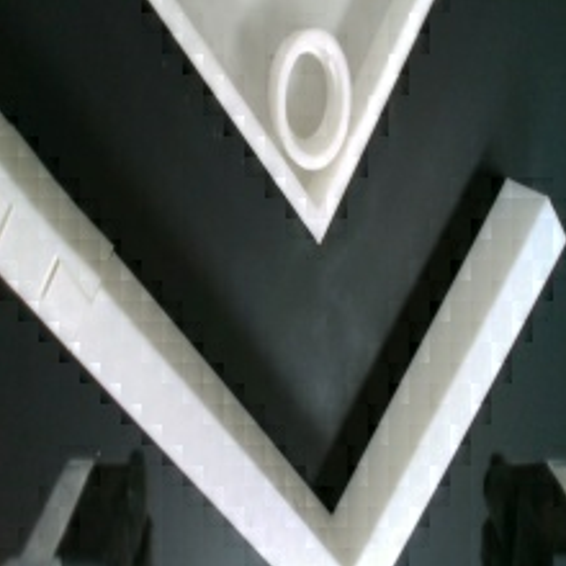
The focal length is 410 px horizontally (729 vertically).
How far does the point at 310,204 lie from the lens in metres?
0.173

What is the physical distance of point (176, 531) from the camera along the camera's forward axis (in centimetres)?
22.3

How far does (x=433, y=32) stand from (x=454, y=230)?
0.204 feet

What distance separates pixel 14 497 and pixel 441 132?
23.9cm

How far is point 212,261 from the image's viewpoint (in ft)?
0.660

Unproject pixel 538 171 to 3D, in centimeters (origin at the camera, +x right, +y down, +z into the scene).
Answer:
(14.7, -3.6, 23.1)

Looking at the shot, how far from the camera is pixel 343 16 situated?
0.188m

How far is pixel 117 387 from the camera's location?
173mm

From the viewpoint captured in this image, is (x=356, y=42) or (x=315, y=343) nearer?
(x=356, y=42)

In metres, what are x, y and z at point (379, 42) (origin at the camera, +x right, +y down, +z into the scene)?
(0.044, -0.062, 0.187)

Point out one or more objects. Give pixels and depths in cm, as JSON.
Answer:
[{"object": "round socket", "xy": [312, 96], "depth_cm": 18.7}]

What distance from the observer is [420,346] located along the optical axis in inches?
9.23

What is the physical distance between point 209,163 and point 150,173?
0.027 metres

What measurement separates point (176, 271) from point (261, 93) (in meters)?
0.063

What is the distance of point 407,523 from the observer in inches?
8.63

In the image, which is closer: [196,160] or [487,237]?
[196,160]

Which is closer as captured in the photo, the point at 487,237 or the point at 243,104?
the point at 243,104

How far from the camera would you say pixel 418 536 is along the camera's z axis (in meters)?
0.259
